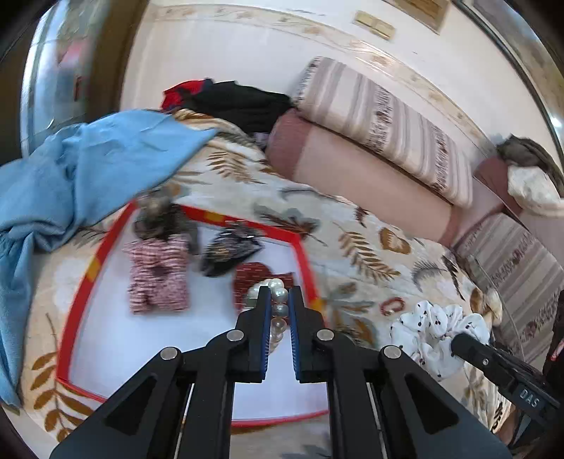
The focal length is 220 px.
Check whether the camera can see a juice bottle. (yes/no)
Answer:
no
